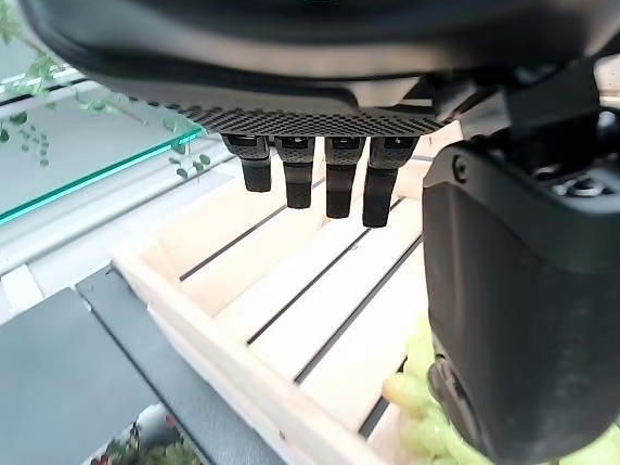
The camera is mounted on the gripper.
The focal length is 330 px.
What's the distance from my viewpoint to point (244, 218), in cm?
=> about 37.4 cm
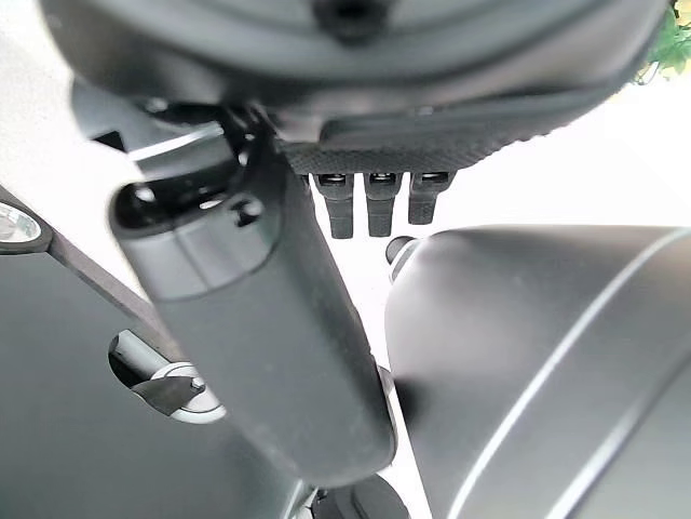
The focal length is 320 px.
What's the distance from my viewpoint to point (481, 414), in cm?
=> about 6.6 cm
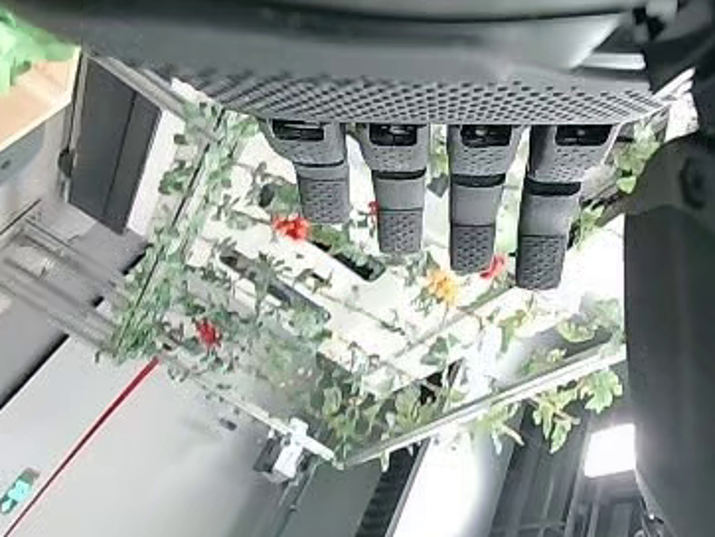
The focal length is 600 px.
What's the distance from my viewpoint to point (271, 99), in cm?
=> about 9.0 cm
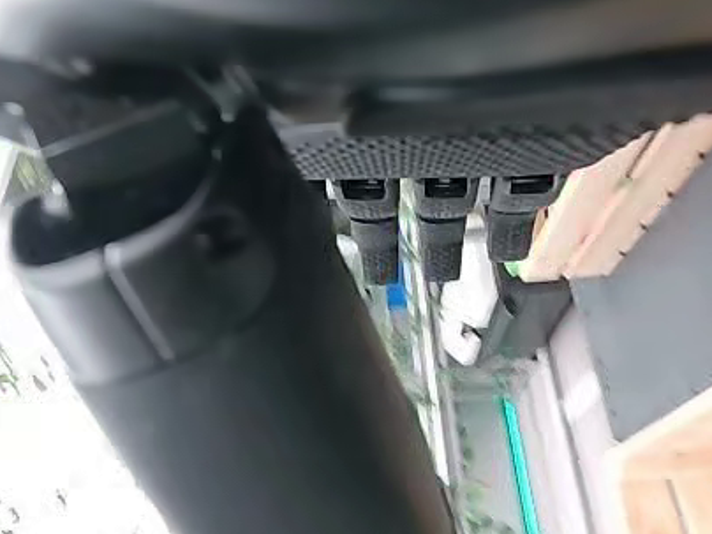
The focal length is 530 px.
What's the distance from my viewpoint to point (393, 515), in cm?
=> about 6.8 cm
